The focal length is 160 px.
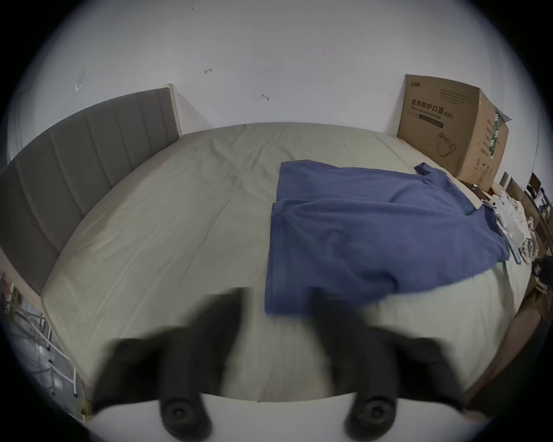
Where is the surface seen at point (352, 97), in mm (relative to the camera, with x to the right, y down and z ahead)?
(473, -772, 760)

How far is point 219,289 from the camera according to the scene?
16.7 cm

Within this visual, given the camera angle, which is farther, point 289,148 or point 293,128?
point 293,128

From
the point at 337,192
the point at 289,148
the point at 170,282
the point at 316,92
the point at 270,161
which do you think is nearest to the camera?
the point at 170,282

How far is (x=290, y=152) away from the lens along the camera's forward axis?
45.5cm

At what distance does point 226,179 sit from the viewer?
0.347 m

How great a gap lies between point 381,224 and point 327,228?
9.7cm

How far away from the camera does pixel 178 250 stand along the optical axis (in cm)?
20.7

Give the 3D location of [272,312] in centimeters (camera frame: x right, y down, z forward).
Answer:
(-0.4, 9.1, 14.8)

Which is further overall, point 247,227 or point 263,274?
point 247,227

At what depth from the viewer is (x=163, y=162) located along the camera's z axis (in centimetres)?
49.9

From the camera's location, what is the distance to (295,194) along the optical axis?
0.295 m

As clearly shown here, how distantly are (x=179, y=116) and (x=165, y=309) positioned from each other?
117.6cm

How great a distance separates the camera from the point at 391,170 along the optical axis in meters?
0.395

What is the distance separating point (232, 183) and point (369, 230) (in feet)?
0.901

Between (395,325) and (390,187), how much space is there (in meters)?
0.311

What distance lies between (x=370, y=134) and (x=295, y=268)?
0.950m

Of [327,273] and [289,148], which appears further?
[289,148]

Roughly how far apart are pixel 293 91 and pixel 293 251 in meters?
0.985

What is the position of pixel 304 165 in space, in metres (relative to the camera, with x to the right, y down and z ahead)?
(0.069, -0.140, 0.386)

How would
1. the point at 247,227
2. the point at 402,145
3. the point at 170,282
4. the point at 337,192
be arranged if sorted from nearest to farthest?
1. the point at 170,282
2. the point at 247,227
3. the point at 337,192
4. the point at 402,145

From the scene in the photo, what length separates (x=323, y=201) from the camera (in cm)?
27.6

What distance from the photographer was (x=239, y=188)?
1.040 feet
